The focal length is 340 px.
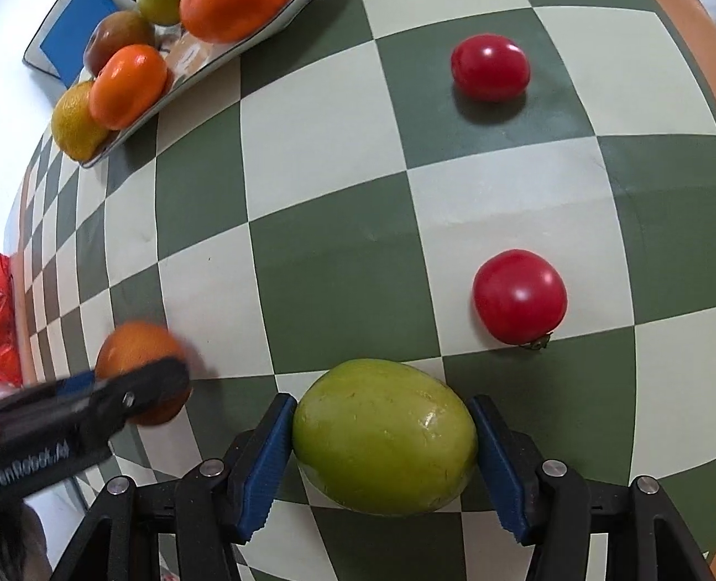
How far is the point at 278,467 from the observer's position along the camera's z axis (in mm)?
89

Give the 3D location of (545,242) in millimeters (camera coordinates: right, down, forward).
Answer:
(67, -18, 109)

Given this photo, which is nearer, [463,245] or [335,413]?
[335,413]

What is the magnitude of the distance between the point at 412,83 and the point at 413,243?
0.234 ft

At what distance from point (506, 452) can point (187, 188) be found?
199mm

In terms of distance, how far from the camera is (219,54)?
156 mm

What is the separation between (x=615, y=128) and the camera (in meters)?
0.10

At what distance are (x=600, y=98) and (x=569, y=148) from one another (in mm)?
32

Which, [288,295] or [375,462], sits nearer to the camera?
[375,462]

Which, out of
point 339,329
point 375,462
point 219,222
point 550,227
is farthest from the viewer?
point 219,222

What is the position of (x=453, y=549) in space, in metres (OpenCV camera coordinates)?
(0.044, 0.124, 0.124)

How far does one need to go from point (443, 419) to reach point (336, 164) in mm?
109

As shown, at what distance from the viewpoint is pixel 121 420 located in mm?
87

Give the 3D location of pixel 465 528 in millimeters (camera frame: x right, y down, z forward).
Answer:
(47, 108, 122)

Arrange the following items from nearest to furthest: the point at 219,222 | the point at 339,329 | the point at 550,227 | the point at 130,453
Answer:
the point at 550,227
the point at 339,329
the point at 219,222
the point at 130,453

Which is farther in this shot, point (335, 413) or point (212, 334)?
point (212, 334)

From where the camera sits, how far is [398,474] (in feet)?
0.27

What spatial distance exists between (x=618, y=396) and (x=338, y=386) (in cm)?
10.7

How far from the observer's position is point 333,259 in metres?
0.14

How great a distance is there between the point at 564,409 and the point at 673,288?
66 mm

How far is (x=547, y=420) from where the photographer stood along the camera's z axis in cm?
11.0

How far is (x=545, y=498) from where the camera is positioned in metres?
0.06

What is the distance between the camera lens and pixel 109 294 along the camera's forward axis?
0.22 m
